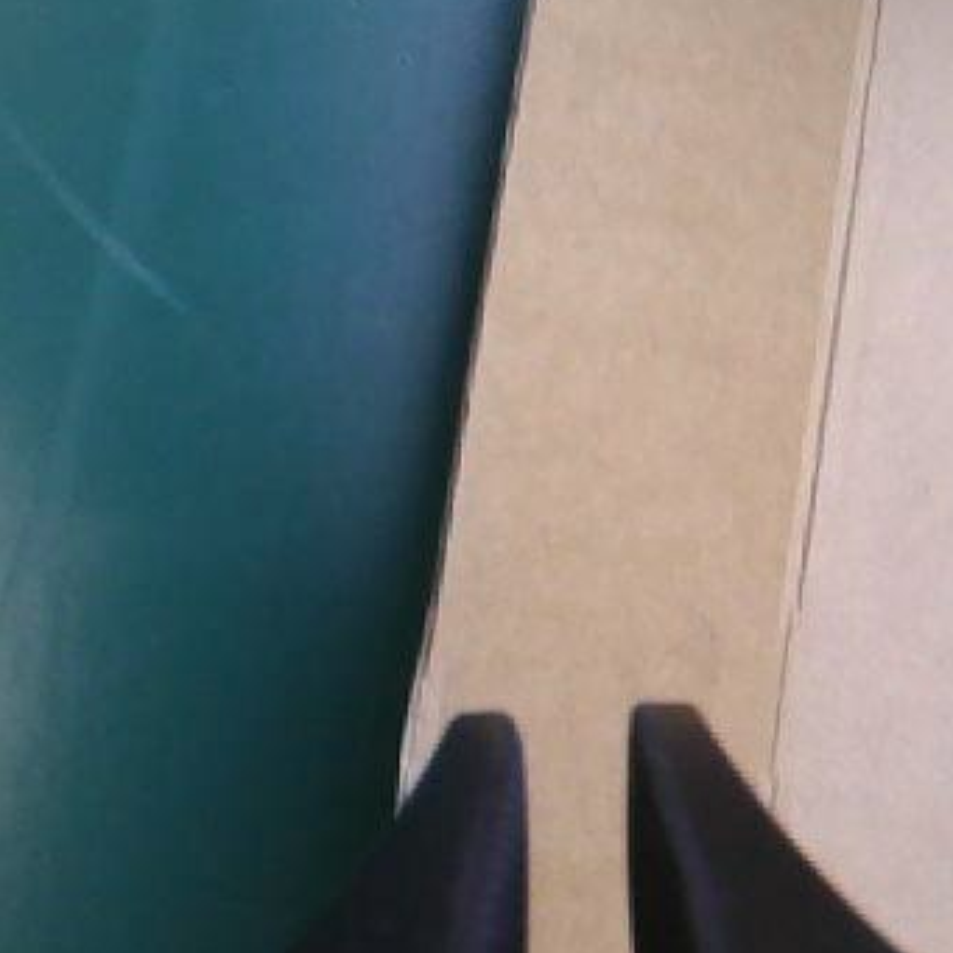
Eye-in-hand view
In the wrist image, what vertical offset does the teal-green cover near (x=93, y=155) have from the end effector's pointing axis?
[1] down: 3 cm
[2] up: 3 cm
[2]
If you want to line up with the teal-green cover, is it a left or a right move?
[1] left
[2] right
[1]
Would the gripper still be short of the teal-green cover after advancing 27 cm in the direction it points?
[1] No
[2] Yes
[1]
